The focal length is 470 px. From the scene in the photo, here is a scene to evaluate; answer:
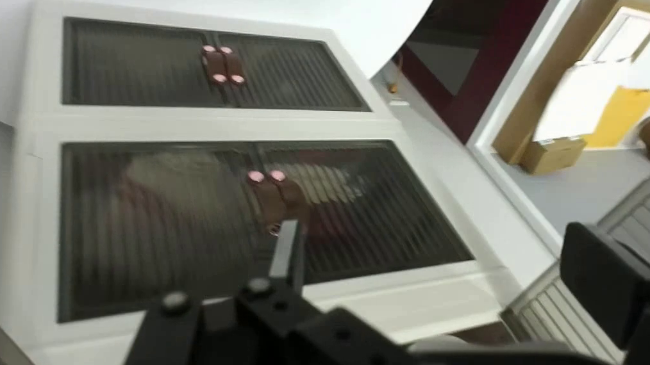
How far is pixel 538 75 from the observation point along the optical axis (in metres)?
1.090

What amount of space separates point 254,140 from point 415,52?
42.70 inches

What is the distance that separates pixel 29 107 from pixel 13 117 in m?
0.310

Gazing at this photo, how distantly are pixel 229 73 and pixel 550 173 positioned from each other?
41.16 inches

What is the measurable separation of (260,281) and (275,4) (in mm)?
698

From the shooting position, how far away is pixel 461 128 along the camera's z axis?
123.3 cm

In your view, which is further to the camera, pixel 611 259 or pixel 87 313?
pixel 87 313

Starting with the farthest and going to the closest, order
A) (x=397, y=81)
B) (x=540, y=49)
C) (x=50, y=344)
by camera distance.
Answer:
1. (x=397, y=81)
2. (x=540, y=49)
3. (x=50, y=344)

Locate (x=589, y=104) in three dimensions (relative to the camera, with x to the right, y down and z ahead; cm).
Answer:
(65.2, -19.2, 114.1)

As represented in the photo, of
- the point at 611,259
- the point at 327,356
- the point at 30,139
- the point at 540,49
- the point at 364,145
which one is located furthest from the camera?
the point at 540,49

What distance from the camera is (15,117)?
2.415 feet

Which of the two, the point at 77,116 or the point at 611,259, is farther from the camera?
the point at 77,116

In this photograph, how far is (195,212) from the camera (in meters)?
0.445

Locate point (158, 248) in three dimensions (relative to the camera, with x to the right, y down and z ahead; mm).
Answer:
(-143, 57, 407)

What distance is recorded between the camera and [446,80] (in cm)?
131.9

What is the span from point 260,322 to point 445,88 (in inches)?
50.62

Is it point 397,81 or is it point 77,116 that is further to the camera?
point 397,81

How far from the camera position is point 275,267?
12.7cm

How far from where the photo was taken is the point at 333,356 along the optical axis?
0.085 metres

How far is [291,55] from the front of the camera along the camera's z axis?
2.336ft

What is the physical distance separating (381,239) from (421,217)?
6.9 centimetres

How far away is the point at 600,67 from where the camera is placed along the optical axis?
1.053 meters

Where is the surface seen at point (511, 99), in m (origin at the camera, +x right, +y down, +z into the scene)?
(0.448, -0.200, 1.119)
